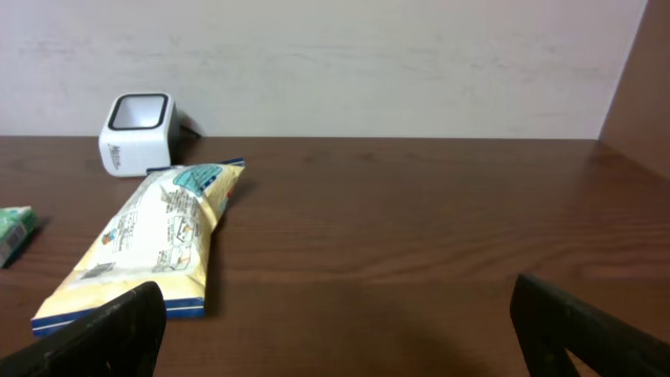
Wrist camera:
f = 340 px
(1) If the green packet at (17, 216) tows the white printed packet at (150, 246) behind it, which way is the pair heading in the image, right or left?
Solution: Left
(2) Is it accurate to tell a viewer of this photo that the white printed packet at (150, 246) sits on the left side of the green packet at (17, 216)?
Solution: No
